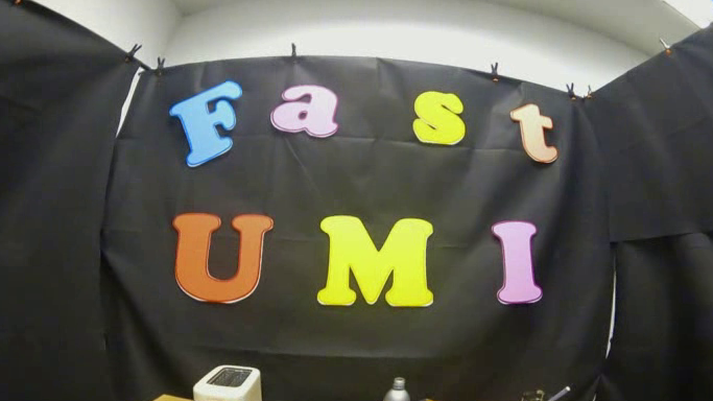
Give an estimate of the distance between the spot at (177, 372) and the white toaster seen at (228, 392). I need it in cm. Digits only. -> 41.0
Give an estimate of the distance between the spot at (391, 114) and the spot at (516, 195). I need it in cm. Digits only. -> 56.2
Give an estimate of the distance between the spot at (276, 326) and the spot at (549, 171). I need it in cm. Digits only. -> 110.1
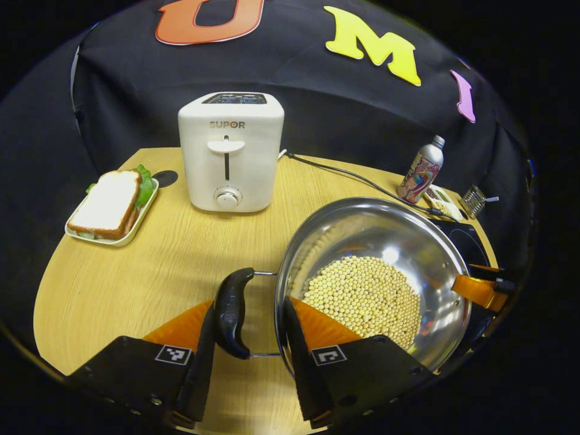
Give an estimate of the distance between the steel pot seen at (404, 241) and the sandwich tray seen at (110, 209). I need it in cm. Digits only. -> 39.1
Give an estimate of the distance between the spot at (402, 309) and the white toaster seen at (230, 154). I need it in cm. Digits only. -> 28.9
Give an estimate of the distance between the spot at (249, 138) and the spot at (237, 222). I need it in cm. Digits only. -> 12.3
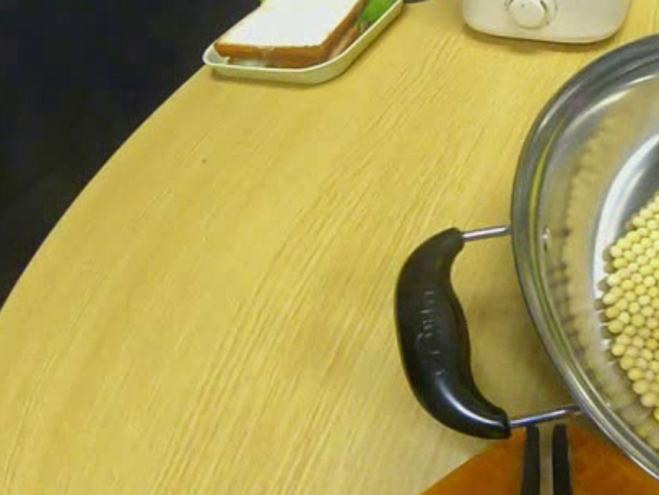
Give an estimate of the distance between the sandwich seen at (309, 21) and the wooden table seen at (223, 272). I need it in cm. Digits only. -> 20.9
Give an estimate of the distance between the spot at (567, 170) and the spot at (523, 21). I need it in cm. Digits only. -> 17.3
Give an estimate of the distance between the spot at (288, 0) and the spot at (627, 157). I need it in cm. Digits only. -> 29.8
